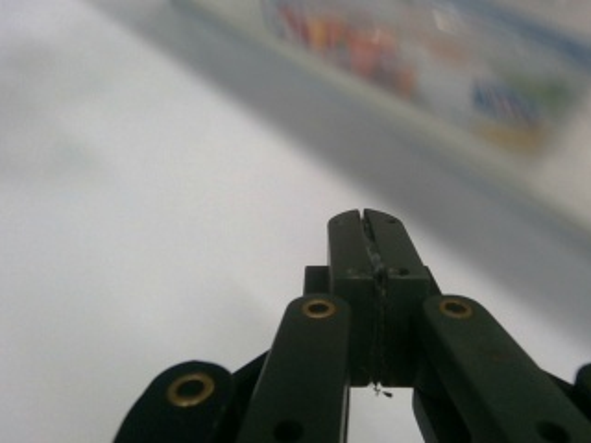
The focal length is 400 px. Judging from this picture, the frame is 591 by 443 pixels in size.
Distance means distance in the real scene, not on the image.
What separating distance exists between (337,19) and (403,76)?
0.075m

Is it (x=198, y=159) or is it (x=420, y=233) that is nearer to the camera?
(x=420, y=233)

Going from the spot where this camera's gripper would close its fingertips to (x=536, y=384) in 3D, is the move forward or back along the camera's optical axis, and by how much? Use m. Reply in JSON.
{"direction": "back", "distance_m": 0.060}

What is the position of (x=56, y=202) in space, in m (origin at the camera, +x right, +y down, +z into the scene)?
(-0.124, -0.010, 0.219)

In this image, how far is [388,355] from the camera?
3.00 inches

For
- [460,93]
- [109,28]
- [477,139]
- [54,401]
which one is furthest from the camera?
[109,28]

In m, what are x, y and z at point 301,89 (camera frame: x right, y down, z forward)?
(0.004, -0.082, 0.249)

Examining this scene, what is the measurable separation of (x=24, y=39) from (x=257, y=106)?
18.0 centimetres

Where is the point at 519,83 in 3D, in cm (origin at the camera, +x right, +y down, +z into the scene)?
(13.1, -8.0, 22.3)

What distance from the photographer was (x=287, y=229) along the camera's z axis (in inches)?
7.89

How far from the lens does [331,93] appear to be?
9.66 inches

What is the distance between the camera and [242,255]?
0.195 meters

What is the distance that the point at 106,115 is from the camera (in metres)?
0.250

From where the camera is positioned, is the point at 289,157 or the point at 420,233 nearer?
the point at 420,233

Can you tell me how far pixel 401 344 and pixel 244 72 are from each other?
22.6 cm

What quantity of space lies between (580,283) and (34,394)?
24.0 centimetres

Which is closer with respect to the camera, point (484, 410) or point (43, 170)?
point (484, 410)

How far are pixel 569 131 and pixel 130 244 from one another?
233 mm

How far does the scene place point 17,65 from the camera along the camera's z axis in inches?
10.94

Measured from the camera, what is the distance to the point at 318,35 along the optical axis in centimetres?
26.6

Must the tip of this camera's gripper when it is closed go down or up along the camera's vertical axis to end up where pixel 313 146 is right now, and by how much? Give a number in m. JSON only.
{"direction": "up", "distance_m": 0.048}

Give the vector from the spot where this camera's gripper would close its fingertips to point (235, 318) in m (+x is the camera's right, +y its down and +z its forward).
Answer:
(-0.044, 0.036, 0.069)

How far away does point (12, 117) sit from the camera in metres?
0.253

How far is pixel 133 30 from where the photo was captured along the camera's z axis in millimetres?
291

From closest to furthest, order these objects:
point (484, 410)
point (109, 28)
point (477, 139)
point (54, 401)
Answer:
point (484, 410) < point (54, 401) < point (477, 139) < point (109, 28)

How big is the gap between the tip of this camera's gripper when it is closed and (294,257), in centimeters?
8.4

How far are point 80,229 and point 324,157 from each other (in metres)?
0.130
